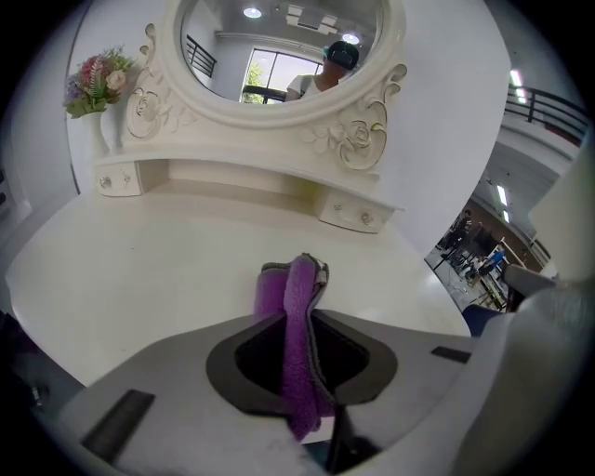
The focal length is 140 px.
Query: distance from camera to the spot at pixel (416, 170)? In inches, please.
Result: around 14.2in
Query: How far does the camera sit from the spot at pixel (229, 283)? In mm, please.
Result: around 141mm
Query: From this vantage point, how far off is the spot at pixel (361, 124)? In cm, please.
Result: around 24.4cm
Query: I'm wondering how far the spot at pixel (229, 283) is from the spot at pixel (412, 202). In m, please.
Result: around 0.622m
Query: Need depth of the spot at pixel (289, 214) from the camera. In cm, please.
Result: around 27.7cm
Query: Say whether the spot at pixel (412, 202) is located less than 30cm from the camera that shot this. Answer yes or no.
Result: no
